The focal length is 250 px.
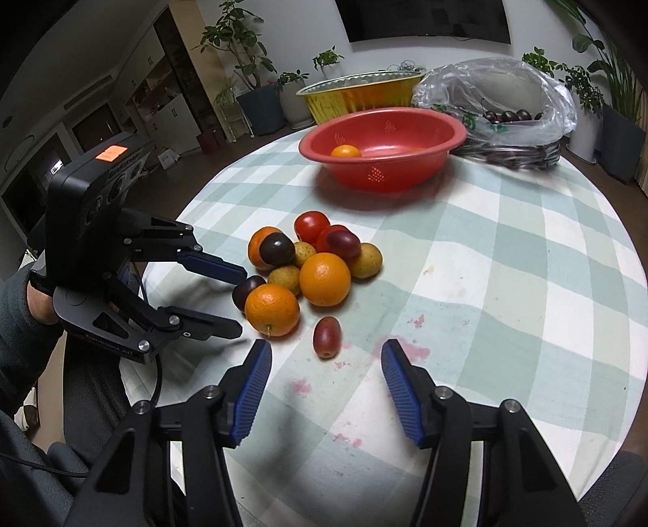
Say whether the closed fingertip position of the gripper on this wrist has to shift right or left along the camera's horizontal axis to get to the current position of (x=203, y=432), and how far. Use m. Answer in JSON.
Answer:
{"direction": "left", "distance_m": 0.032}

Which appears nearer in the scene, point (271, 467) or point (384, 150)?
point (271, 467)

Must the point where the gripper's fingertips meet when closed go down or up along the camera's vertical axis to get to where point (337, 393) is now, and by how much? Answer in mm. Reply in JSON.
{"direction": "down", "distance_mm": 30}

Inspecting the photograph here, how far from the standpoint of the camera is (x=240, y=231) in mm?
274

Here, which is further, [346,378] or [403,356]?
[346,378]

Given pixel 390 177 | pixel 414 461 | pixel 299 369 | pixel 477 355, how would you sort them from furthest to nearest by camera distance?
pixel 390 177 → pixel 299 369 → pixel 477 355 → pixel 414 461

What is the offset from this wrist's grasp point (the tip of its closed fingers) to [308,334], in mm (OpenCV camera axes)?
(-12, 0, 39)

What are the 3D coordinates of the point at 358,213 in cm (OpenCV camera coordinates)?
(3.3, -6.8, 23.8)

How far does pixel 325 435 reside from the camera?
0.400 ft

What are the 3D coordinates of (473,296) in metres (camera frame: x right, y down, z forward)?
(0.102, 0.010, 0.149)

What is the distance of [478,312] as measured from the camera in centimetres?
14.1

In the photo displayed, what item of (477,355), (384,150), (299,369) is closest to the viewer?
(477,355)

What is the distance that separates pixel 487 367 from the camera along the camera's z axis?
119 mm

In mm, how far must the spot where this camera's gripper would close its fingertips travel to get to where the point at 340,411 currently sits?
39

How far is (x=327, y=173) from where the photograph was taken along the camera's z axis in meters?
0.309

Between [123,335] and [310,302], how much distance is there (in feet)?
0.416

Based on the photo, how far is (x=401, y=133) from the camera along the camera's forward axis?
29.7 centimetres

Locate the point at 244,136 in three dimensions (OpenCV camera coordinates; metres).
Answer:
(-0.972, -1.737, 2.498)

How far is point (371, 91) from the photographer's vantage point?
0.280m

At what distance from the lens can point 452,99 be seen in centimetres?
29.7

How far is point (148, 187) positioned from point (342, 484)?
3972 millimetres

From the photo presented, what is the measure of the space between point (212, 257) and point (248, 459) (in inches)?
6.06

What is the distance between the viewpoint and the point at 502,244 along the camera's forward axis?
169mm

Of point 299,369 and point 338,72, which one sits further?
point 338,72

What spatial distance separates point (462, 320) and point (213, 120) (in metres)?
3.344

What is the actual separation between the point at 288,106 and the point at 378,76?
1899 mm

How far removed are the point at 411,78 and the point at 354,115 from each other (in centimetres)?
11.8
